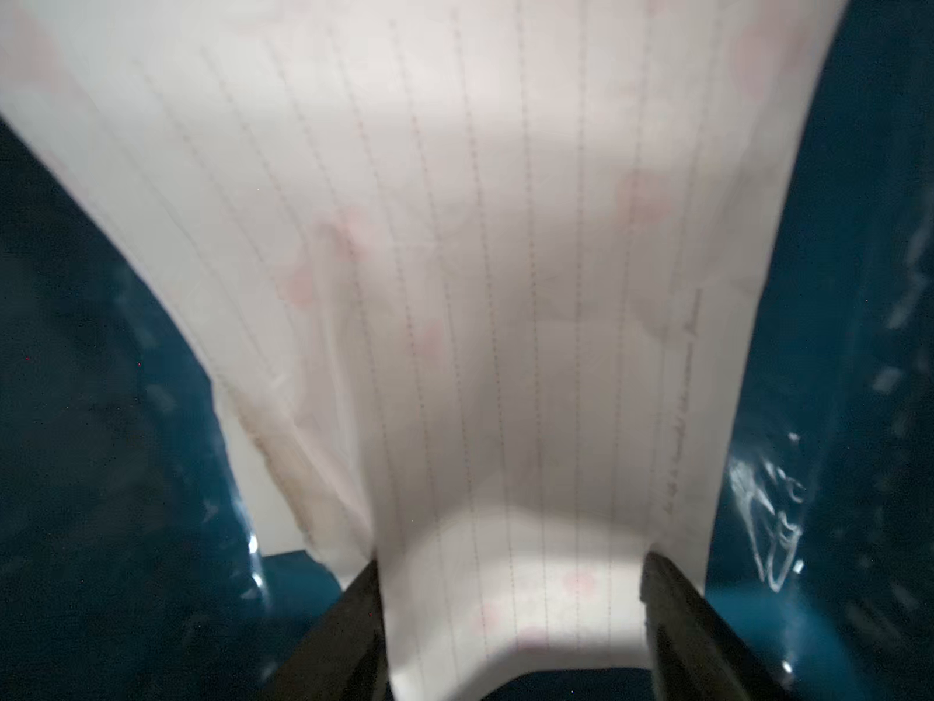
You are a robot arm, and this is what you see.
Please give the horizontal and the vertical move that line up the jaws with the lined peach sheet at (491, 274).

0.5 cm to the left and 7.0 cm up

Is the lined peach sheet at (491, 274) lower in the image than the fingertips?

no

